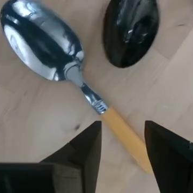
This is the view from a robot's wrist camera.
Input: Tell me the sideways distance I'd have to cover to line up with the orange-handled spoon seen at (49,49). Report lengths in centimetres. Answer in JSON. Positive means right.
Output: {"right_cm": -4.7}
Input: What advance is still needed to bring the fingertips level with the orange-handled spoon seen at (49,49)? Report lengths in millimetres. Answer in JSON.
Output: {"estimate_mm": 20}
